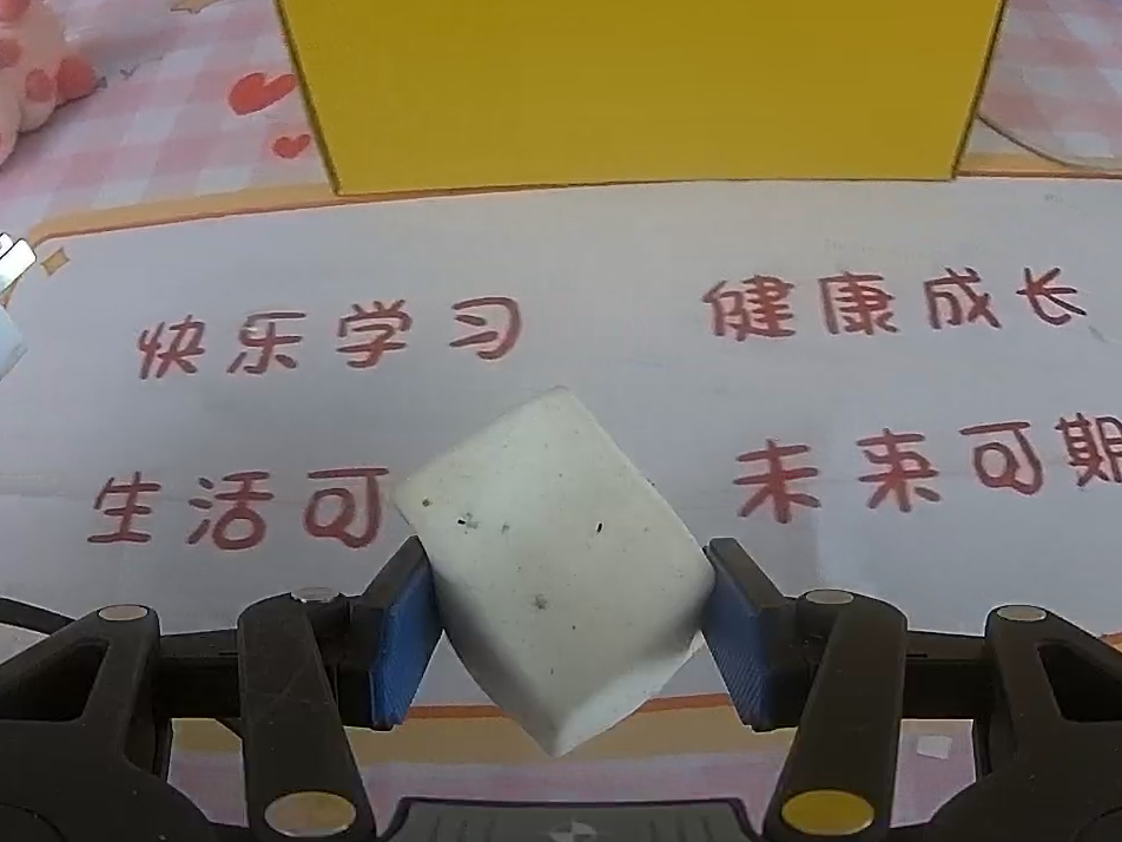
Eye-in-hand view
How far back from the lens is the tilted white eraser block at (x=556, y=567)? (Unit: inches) 5.1in.
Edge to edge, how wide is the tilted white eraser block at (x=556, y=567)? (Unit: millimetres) 40mm.
